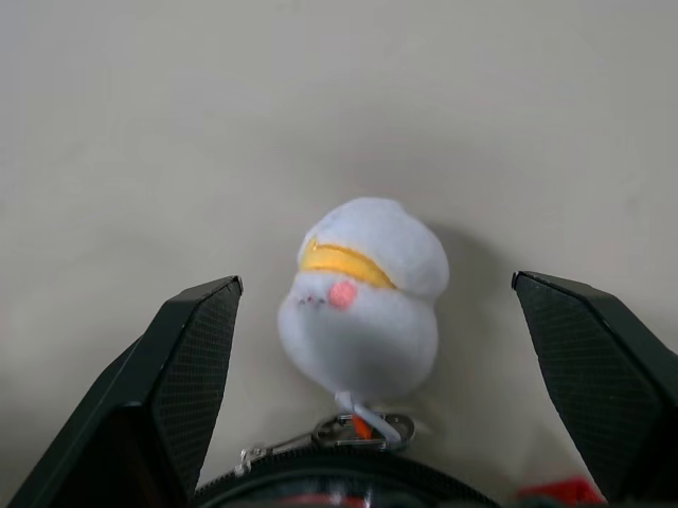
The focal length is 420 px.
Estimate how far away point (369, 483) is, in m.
0.121
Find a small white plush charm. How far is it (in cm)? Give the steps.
Location: (356, 318)
Edge pixels: (313, 380), (423, 226)
Span in the image = √((423 - 313)² + (380 - 226)²) = 189 px
Real span ≈ 5.9 cm
Depth = focal length × real span / span in the image = 420 × 5.9 / 189 = 13.1 cm
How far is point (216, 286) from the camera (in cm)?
9.3
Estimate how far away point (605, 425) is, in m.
0.069
